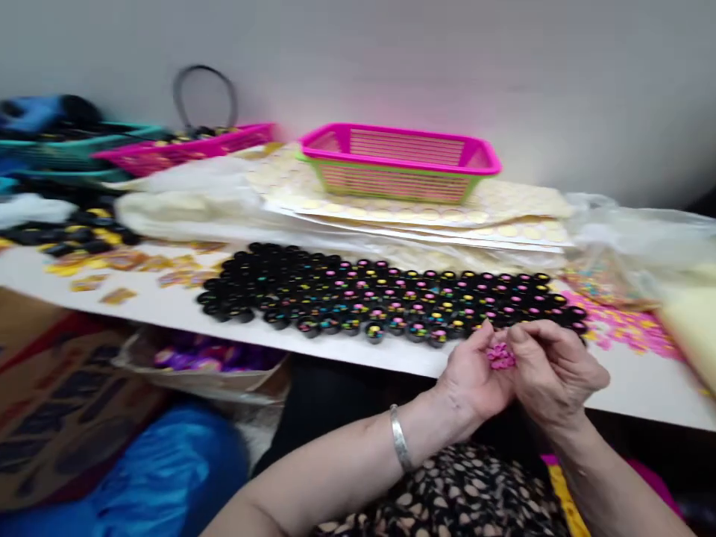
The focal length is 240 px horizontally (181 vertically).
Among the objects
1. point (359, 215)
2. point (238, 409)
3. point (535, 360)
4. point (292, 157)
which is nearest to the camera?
point (535, 360)

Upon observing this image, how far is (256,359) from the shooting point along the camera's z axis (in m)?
0.52

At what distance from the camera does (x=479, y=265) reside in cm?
41.0

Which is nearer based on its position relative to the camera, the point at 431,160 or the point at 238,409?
the point at 431,160

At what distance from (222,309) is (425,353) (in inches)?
12.65

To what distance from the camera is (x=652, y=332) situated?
0.31 meters

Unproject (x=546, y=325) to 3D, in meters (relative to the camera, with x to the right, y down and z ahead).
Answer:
(0.159, 0.064, 0.179)

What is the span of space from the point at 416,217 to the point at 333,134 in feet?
1.05

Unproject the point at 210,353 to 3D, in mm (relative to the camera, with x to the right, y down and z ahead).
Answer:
(-294, 231, 541)

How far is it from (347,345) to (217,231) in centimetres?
42.0

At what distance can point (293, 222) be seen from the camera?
471mm

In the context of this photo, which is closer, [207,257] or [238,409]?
[207,257]

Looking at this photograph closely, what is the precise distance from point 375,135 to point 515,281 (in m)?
0.51

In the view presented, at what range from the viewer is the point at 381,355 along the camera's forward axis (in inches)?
13.47

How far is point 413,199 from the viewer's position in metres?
0.45

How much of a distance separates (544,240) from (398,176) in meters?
0.30

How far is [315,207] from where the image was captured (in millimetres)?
434

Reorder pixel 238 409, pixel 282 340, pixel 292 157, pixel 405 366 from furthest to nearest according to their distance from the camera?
pixel 238 409, pixel 292 157, pixel 282 340, pixel 405 366

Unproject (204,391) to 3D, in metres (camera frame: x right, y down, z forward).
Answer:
(-0.274, 0.298, 0.486)

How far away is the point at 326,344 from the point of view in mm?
368

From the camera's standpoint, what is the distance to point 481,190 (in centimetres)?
46.6

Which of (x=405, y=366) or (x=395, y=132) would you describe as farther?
(x=395, y=132)

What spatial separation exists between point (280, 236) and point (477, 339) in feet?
1.40
